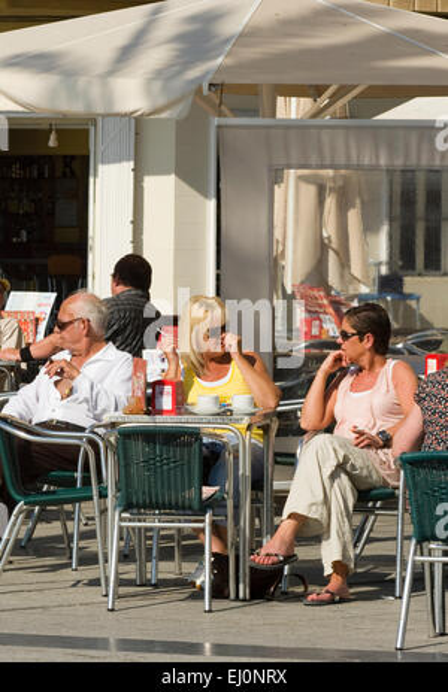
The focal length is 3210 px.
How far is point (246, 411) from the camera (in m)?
16.125
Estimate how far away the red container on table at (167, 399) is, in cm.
1569.5
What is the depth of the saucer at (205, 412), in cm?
1592.2
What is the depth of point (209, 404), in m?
16.062
